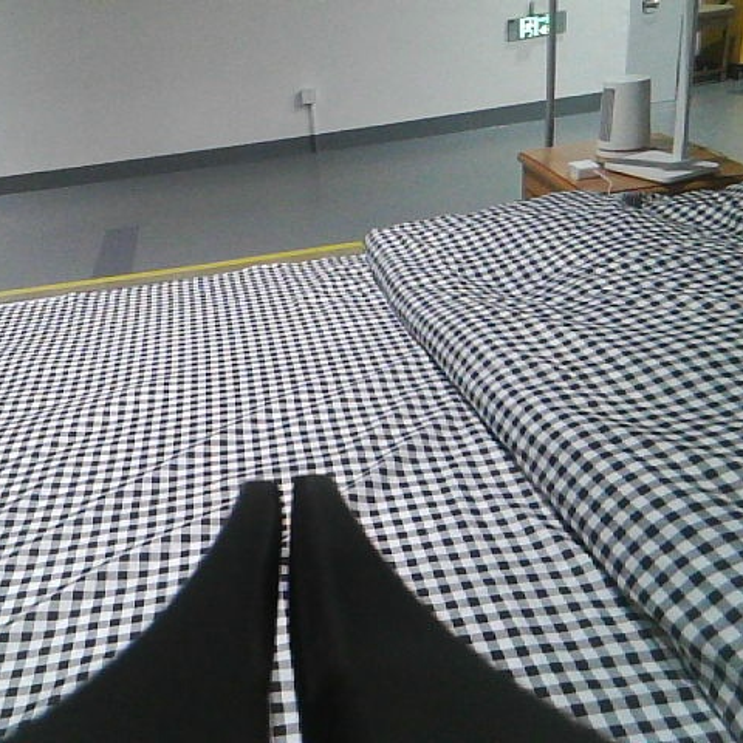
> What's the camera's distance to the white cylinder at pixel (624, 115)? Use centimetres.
about 191.6 cm
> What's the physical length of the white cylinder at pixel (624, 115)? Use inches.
about 7.0 in
